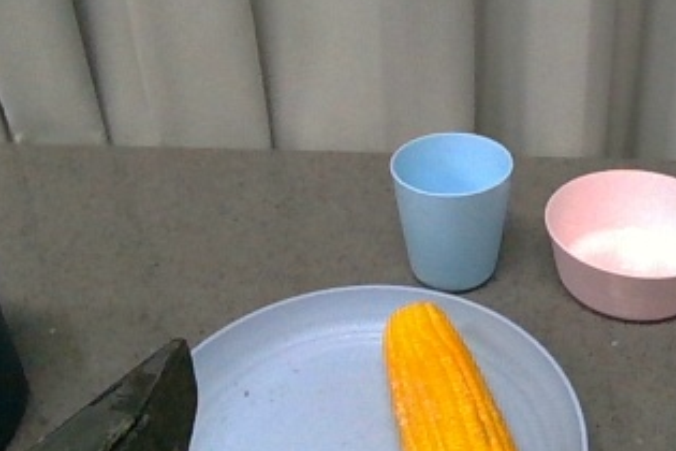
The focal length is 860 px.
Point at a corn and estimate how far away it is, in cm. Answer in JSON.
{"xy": [460, 437], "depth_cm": 38.9}
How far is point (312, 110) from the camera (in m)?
0.719
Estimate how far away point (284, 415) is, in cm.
46.1
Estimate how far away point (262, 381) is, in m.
0.481
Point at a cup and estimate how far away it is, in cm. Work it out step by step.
Location: (453, 207)
Edge pixels: (400, 213), (507, 213)
Size in the image = 507 - 400 = 107 px
True size: about 6.7 cm
Distance = focal length * true size / size in the image = 860 * 6.7 / 107 = 53.9 cm
